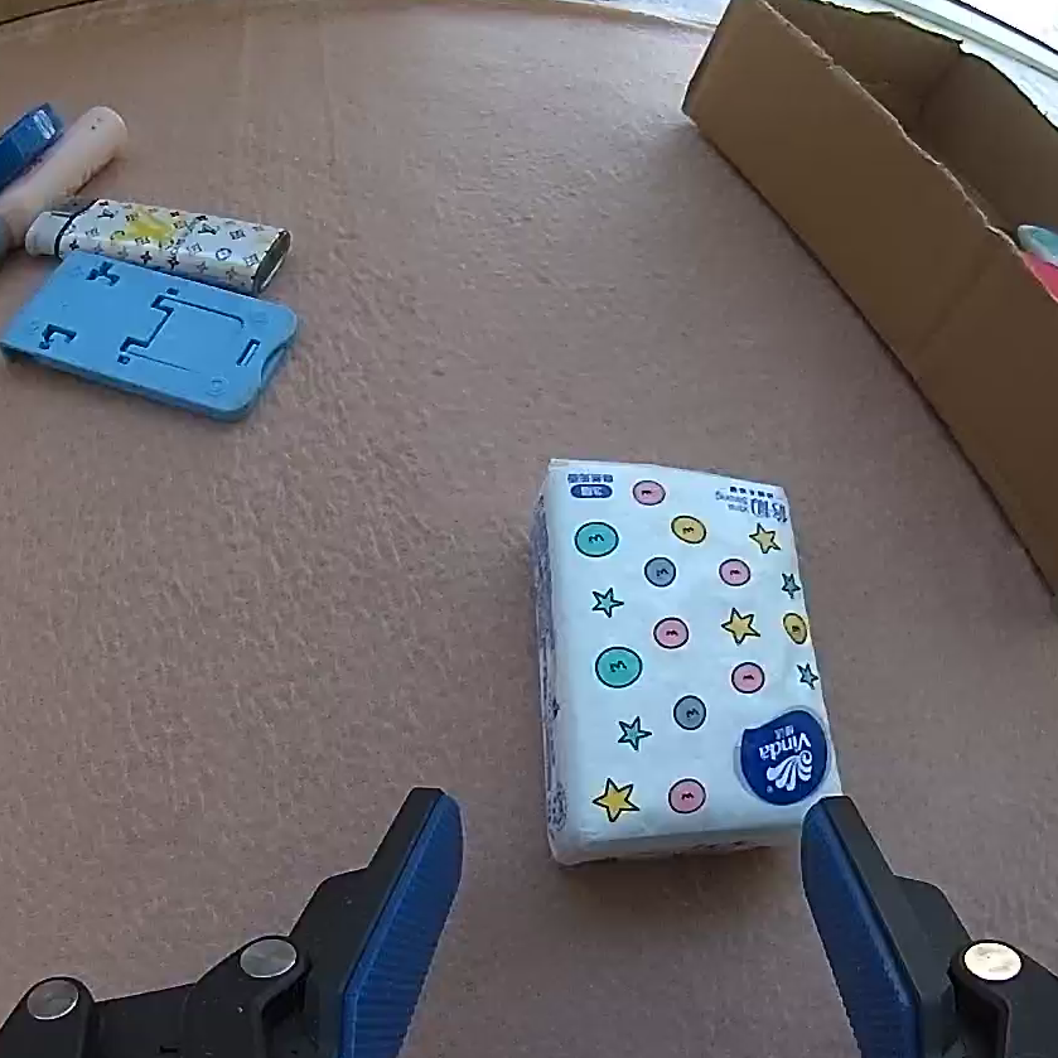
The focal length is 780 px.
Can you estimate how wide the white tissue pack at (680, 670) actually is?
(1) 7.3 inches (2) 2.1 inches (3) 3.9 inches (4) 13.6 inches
(2)
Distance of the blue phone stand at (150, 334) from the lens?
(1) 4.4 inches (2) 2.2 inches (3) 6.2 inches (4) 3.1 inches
(3)
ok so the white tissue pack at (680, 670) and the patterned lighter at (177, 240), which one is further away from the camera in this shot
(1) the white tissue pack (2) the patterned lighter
(2)
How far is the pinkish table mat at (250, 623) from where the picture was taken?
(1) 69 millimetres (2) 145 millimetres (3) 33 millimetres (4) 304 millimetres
(2)
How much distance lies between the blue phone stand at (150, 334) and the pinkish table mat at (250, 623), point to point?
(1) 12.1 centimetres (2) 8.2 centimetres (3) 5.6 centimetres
(2)
